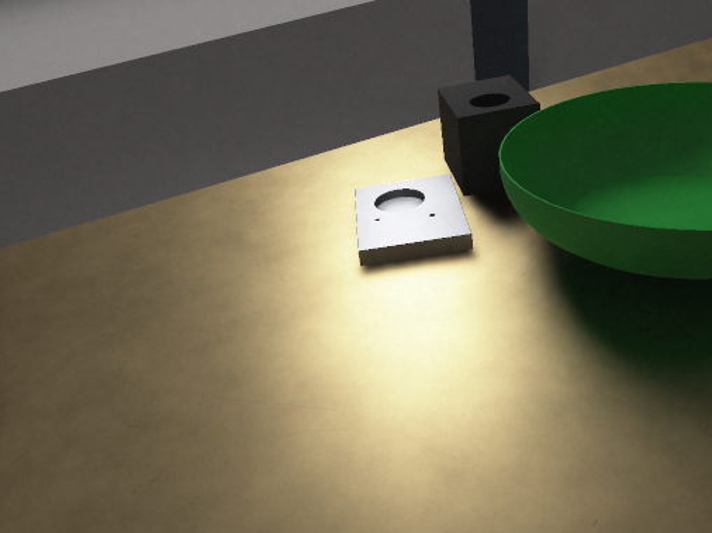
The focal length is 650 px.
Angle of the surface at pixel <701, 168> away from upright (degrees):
63 degrees
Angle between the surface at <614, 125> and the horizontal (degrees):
59 degrees
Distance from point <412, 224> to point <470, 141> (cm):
10 cm
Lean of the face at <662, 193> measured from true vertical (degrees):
90 degrees
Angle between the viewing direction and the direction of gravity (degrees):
58 degrees
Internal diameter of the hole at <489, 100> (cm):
4 cm
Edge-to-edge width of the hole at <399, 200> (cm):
5 cm
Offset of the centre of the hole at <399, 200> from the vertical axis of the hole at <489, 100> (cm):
10 cm
